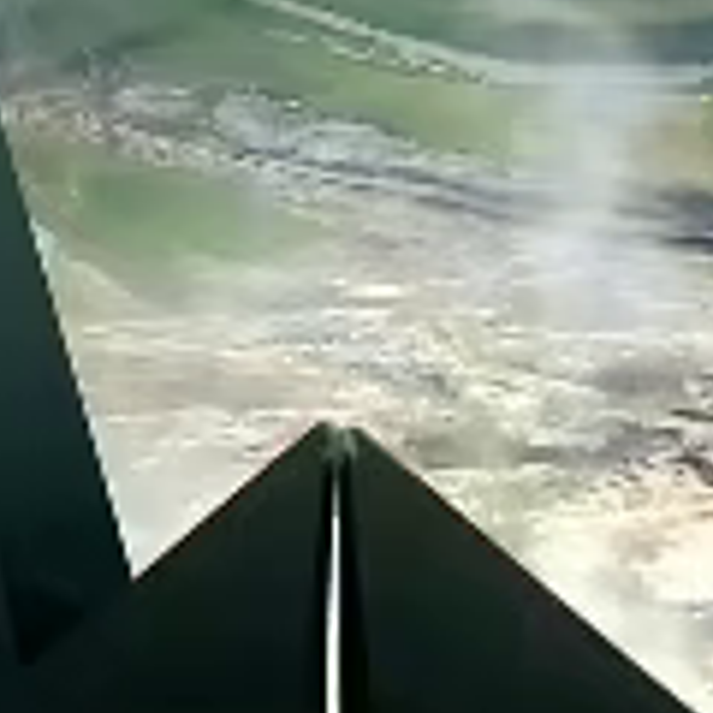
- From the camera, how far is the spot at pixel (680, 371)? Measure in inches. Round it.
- roughly 17 inches
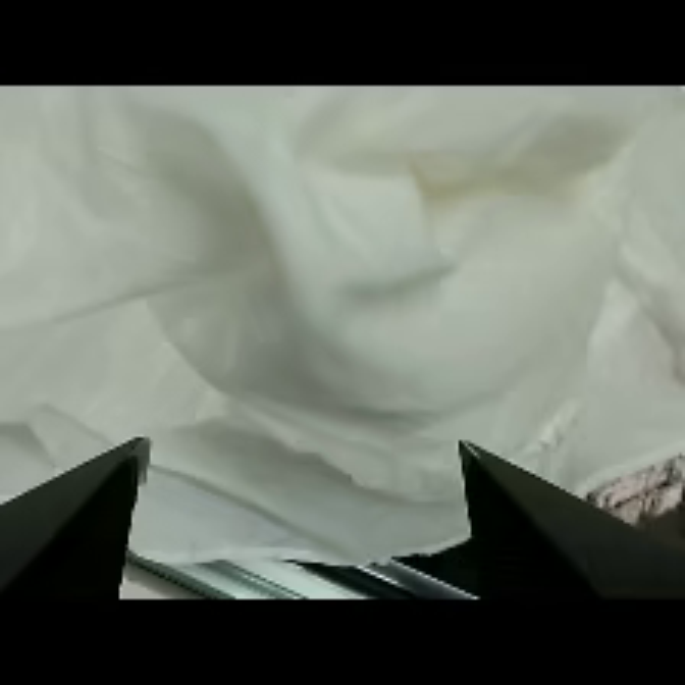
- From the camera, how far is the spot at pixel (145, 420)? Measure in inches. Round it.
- roughly 13 inches
